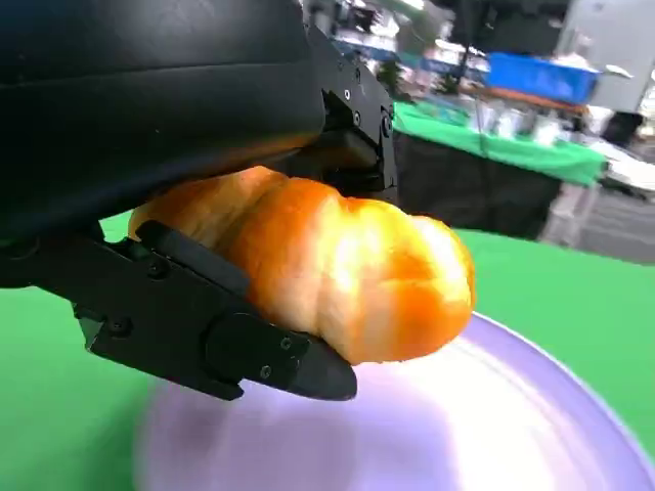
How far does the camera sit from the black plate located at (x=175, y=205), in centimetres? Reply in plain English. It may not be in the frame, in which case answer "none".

none

Find a plate and give the pixel. It may not be in the frame, in which case answer "none".

(x=491, y=431)

